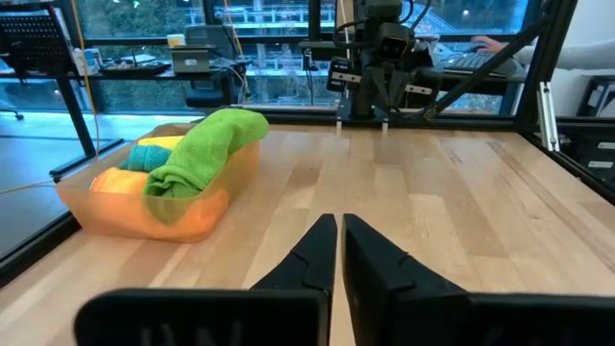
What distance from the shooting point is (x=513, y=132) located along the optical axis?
0.667m

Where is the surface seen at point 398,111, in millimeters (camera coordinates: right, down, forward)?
(193, -141, 681)

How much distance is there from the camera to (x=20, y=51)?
2.203m

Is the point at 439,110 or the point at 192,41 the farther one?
the point at 192,41

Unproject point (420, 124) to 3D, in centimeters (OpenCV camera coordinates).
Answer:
(25.1, -11.8, 70.8)

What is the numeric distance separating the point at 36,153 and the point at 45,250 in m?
3.058

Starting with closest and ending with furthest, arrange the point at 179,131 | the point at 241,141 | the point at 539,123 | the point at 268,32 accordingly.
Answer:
the point at 241,141, the point at 179,131, the point at 539,123, the point at 268,32

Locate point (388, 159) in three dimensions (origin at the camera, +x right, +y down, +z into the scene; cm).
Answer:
(14.1, -3.1, 55.8)

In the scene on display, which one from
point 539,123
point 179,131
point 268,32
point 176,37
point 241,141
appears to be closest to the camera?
point 241,141

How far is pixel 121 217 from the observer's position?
0.378m

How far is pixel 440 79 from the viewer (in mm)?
509

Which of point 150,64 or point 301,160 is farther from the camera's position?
point 150,64

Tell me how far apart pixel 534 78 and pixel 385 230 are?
51.9 centimetres

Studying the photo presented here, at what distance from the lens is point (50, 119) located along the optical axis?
3.410m

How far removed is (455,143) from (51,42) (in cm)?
272.4

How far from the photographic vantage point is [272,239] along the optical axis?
0.371m

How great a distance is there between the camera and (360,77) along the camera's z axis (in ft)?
1.709

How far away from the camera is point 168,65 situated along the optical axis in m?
2.357

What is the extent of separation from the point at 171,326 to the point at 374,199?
0.422 meters

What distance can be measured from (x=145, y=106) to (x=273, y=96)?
143.4cm

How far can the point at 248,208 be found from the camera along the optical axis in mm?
428

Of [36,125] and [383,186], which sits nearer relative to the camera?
[383,186]

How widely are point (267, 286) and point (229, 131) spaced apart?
0.387 metres
